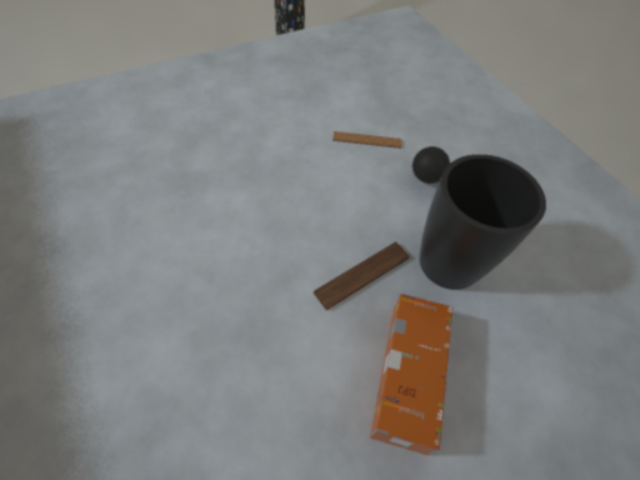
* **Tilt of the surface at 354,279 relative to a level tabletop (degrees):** 0°
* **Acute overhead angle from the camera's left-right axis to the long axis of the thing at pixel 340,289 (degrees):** 35°
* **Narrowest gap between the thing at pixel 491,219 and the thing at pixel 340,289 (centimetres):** 0.9 centimeters
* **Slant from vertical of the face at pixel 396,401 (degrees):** 90°
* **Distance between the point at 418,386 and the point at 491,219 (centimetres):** 16.5 centimeters
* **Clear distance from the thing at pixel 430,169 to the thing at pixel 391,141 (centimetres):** 3.4 centimeters
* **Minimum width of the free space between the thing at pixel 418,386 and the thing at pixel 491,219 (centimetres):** 2.9 centimeters
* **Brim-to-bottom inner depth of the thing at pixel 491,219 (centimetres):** 10.0 centimeters
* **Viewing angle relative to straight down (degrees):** 34°
